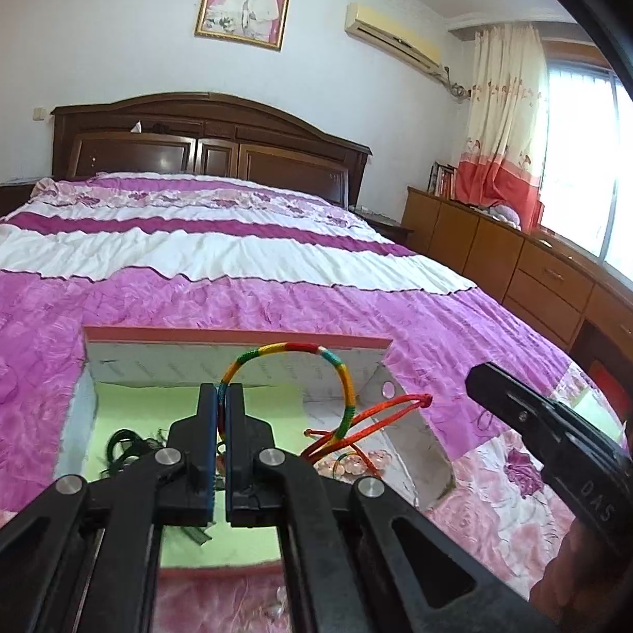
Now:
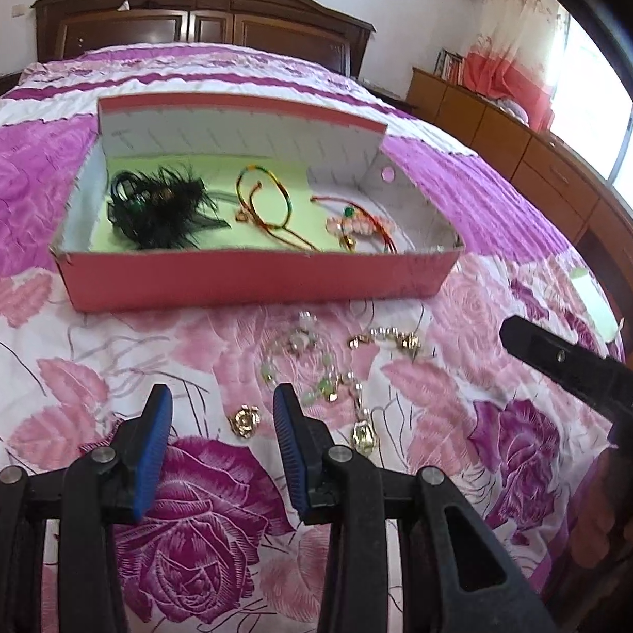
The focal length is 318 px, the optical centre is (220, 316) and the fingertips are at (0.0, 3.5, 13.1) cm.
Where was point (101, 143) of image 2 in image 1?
[89, 369]
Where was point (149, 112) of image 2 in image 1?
[138, 346]
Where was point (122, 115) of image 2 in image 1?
[109, 345]
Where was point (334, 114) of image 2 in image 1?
[335, 339]
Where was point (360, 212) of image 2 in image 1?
[354, 451]
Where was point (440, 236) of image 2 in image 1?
[434, 465]
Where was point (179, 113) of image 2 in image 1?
[169, 348]
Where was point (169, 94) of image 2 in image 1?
[159, 328]
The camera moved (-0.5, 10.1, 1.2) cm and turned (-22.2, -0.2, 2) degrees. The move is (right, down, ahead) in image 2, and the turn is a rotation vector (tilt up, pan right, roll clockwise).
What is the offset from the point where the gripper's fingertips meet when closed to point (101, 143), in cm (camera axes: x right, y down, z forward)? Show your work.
Same point in image 1: (89, 369)
Lens distortion: too large to triangulate
Depth ≈ 23.3 cm
Right of the camera ≈ -10.3 cm
Down from the camera ≈ -15.1 cm
From the fingertips = (right, down, depth) − fingertips = (-10.3, -15.1, 23.3) − (0.0, 3.5, 13.1) = (-10.3, -18.6, 10.2) cm
Would the fingertips close on that exact spot? no
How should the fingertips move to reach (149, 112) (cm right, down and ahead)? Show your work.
Same point in image 1: (138, 346)
Lens distortion: too large to triangulate
Depth ≈ 21.8 cm
Right of the camera ≈ -5.8 cm
Down from the camera ≈ -16.8 cm
From the fingertips = (right, down, depth) − fingertips = (-5.8, -16.8, 21.8) − (0.0, 3.5, 13.1) = (-5.8, -20.3, 8.7) cm
Would the fingertips close on that exact spot? no
